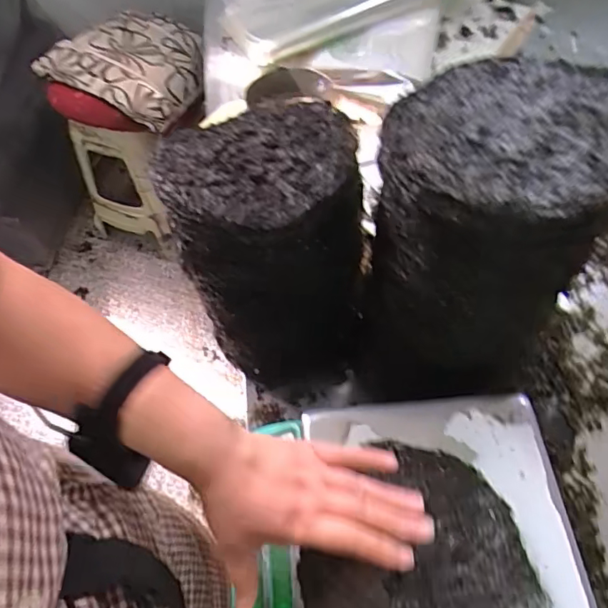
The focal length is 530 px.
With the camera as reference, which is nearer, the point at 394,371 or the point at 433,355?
the point at 433,355

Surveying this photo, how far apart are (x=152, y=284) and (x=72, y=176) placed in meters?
0.367

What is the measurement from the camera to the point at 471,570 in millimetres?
444

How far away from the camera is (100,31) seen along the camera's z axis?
1.297m

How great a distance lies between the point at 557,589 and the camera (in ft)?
1.503

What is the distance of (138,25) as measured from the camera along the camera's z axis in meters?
1.268

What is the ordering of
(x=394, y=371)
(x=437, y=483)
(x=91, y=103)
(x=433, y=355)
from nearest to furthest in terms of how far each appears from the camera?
(x=437, y=483)
(x=433, y=355)
(x=394, y=371)
(x=91, y=103)

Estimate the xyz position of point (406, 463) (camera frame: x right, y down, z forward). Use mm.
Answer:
(92, 144, 483)

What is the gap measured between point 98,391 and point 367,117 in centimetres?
83.0

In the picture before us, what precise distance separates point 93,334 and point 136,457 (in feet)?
0.339

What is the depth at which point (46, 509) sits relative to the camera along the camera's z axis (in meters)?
0.245

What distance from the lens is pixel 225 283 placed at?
20.77 inches

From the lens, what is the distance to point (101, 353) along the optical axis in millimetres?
393

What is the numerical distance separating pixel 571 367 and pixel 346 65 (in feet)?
2.223

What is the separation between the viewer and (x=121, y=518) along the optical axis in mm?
408

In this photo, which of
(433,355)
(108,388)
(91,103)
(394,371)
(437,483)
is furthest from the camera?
(91,103)

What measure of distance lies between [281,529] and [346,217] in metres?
0.270

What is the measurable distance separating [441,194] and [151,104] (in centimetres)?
99.9

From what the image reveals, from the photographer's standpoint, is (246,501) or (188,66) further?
(188,66)

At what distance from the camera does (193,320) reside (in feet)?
4.852

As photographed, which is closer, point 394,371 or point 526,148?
point 526,148

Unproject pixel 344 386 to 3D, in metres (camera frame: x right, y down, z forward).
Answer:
(0.057, 0.114, 0.740)

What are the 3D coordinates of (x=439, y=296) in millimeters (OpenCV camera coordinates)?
(126, -8, 492)
